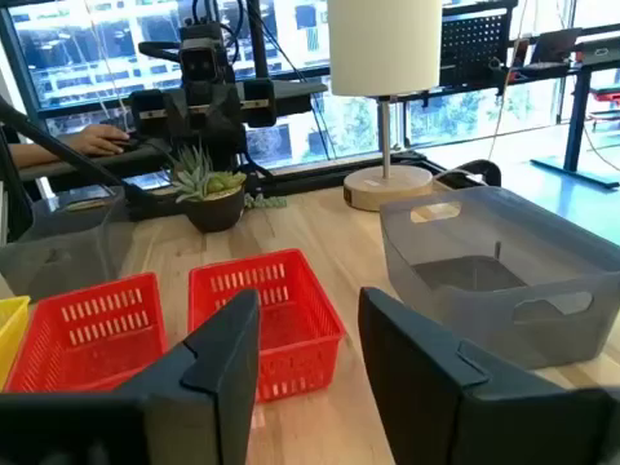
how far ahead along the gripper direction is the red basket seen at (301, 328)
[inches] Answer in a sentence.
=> Only counting the approach direction, the red basket seen at (301, 328) is forward of the fingertip plane by 9.6 inches.
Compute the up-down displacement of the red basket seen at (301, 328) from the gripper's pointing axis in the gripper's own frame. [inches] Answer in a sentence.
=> To line the gripper up with the red basket seen at (301, 328) in its own frame, it must move 6.6 inches down.
